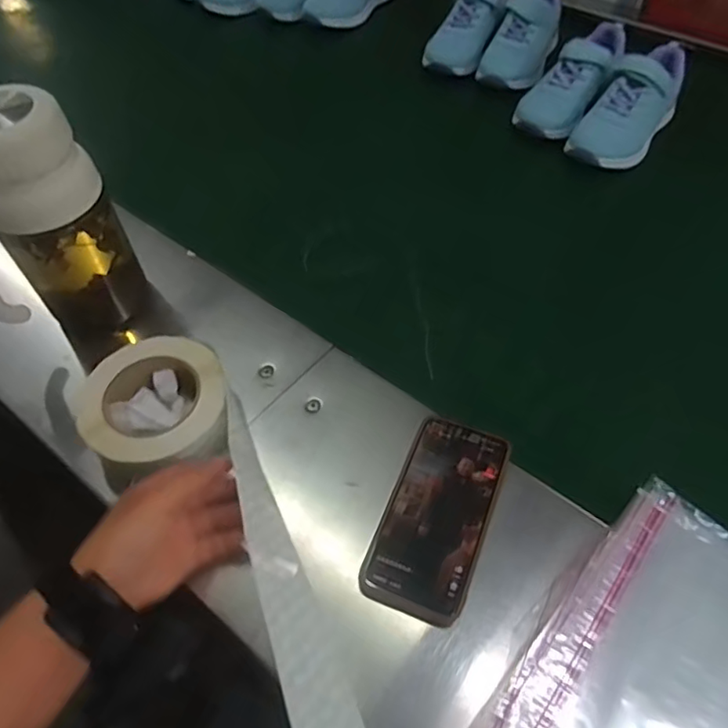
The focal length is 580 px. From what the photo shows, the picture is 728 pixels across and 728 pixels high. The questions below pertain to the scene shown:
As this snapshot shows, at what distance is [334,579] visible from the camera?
1.373 ft

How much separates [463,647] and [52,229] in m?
0.450

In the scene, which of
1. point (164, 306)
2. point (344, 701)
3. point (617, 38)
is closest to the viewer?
point (344, 701)

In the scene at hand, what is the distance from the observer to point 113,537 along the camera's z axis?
1.166ft

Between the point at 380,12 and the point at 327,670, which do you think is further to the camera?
the point at 380,12

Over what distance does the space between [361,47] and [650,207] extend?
1.707 ft

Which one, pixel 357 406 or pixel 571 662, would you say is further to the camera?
pixel 357 406

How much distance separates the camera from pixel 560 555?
42.2cm

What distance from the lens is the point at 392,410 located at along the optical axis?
19.94 inches

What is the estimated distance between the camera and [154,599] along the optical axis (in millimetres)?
377

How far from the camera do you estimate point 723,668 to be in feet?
1.234

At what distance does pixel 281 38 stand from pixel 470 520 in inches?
34.60

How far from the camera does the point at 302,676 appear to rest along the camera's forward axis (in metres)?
0.342

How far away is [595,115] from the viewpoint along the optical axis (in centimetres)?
73.3

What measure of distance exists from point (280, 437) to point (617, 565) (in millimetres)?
283

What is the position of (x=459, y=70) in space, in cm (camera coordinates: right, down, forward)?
(13.8, -42.5, 85.4)

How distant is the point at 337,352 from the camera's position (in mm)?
548

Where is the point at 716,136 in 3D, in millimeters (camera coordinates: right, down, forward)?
(478, -307, 798)

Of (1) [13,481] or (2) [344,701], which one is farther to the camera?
(1) [13,481]

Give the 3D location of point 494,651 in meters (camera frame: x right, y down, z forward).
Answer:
(0.088, 0.195, 0.384)

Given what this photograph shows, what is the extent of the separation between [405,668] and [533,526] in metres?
0.143

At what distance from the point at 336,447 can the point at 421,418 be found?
0.077 m

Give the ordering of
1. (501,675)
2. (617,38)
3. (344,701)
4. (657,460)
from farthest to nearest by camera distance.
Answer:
1. (617,38)
2. (657,460)
3. (501,675)
4. (344,701)
